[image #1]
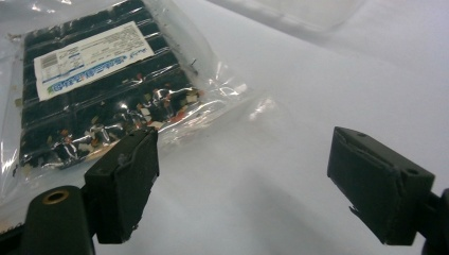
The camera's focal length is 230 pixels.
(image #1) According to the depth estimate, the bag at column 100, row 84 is 18 centimetres from the camera.
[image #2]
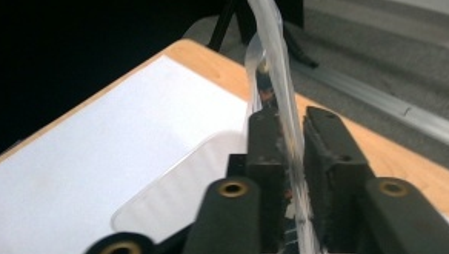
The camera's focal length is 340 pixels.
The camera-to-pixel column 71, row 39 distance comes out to 106 centimetres.
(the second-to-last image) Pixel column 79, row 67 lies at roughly 19 centimetres from the camera.
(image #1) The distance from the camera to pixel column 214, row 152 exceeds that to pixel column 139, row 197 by 9 centimetres.
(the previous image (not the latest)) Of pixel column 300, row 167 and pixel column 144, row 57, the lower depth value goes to pixel column 300, row 167.
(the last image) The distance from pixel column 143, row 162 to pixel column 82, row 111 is 16 centimetres.
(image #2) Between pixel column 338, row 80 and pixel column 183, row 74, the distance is 99 centimetres.
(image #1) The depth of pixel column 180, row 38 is 23 centimetres.
